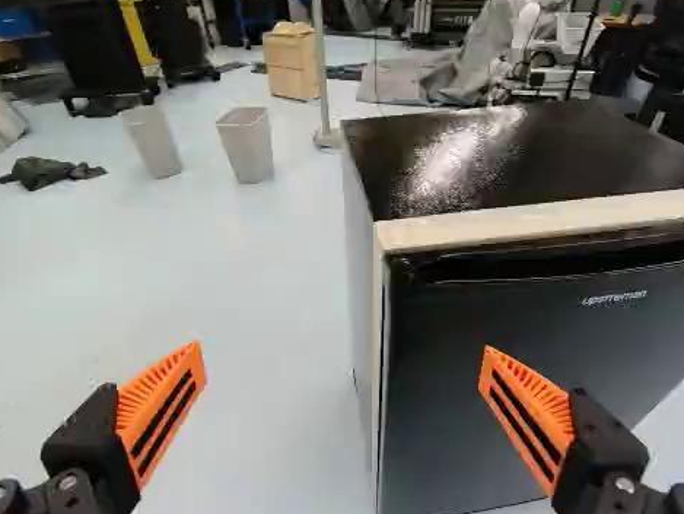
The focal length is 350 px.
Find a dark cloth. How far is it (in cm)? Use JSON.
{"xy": [48, 173], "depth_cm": 231.4}
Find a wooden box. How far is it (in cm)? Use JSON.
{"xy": [293, 60], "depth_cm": 314.9}
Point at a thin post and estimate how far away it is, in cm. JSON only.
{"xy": [323, 72], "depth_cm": 225.1}
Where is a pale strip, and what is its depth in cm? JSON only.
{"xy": [566, 221], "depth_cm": 35.3}
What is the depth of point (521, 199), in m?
0.391
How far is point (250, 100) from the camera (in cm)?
363.1
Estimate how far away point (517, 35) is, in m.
2.049
